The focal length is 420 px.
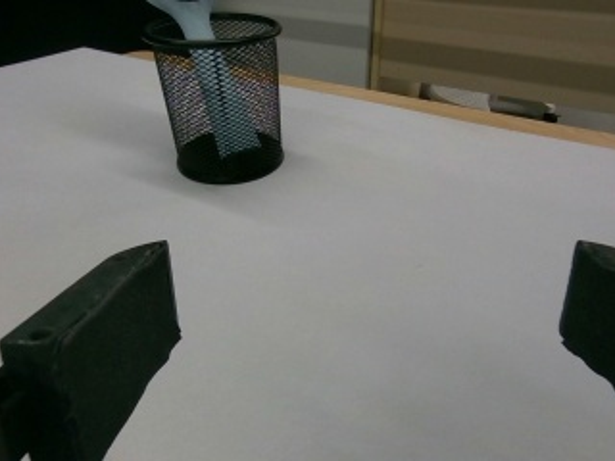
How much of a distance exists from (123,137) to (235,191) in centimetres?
14.4

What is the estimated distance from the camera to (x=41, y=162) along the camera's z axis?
339mm

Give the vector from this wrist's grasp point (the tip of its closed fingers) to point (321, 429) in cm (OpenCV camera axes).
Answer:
(-0.9, 6.9, 4.6)

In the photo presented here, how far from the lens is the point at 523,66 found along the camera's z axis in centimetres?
125.0

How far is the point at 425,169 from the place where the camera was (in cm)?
31.7

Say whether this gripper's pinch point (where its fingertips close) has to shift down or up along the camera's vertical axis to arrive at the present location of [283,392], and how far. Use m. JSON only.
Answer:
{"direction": "down", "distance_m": 0.060}

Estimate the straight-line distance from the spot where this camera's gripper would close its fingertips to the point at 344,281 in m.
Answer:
0.112

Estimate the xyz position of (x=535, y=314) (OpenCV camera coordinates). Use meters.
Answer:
(0.112, 0.041, 0.199)

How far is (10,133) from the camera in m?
0.385

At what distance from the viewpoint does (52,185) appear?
309mm

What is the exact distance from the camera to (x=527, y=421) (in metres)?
0.156

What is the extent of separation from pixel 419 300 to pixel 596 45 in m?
1.304

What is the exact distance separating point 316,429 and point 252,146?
19.8cm

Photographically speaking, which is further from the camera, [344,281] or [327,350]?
[344,281]

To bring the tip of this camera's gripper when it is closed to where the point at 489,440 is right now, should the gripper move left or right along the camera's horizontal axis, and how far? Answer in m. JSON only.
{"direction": "right", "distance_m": 0.053}

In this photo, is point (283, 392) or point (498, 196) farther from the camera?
point (498, 196)

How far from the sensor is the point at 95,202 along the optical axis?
0.289 meters

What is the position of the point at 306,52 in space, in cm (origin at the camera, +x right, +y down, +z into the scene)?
(-0.2, -66.9, 157.1)

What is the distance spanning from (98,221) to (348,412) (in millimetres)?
199

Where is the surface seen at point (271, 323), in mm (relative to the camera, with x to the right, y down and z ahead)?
(-17, 44, 200)

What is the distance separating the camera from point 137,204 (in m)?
0.287

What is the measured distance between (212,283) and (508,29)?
4.413ft

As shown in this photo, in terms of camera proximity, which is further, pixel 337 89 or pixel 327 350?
pixel 337 89

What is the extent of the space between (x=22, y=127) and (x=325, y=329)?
0.364 meters

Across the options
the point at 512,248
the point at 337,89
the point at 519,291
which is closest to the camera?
the point at 519,291

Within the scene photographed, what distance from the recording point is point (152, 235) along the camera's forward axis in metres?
0.259

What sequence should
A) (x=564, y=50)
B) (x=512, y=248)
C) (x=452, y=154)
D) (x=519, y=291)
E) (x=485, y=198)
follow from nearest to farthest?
(x=519, y=291)
(x=512, y=248)
(x=485, y=198)
(x=452, y=154)
(x=564, y=50)
